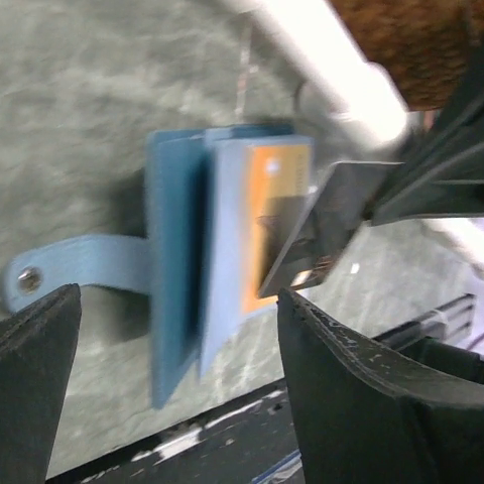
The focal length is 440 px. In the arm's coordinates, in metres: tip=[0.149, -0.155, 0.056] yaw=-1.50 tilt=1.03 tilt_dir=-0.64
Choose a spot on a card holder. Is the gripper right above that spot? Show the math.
Card holder: at (133, 264)
Going straight down, the gripper lands at: (163, 291)
Error right in the picture: about 0.021 m, after correcting for the viewing angle (in raw pixels, the point is left of the landing spot)
Error up in the picture: about 0.000 m
Picture right, in the arm's axes = (cos(yaw), sin(yaw)) = (cos(-1.50), sin(-1.50)) = (0.071, -0.997)
Picture up, in the arm's axes = (-sin(yaw), cos(yaw)) = (0.997, 0.071)
Move = error right * picture right + error up * picture up = 0.021 * (0.071, -0.997) + 0.000 * (0.997, 0.071) = (0.001, -0.021) m
Goal = tip + move = (0.149, -0.155) + (0.001, -0.021) = (0.150, -0.176) m
Distance to move = sqrt(0.001^2 + (-0.021)^2) = 0.021 m
Lined up (within 0.02 m)? 0.021 >= 0.02, so no
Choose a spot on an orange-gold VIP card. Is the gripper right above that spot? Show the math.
Orange-gold VIP card: at (278, 163)
Going straight down, the gripper lands at: (163, 291)
Error right in the picture: about 0.094 m
Error up in the picture: about 0.044 m
Picture right, in the arm's axes = (cos(yaw), sin(yaw)) = (cos(-1.50), sin(-1.50)) = (0.071, -0.997)
Picture up, in the arm's axes = (-sin(yaw), cos(yaw)) = (0.997, 0.071)
Move = error right * picture right + error up * picture up = 0.094 * (0.071, -0.997) + 0.044 * (0.997, 0.071) = (0.051, -0.091) m
Goal = tip + move = (0.149, -0.155) + (0.051, -0.091) = (0.200, -0.246) m
Distance to move = sqrt(0.051^2 + (-0.091)^2) = 0.104 m
Lined up (within 0.02 m)? 0.104 >= 0.02, so no
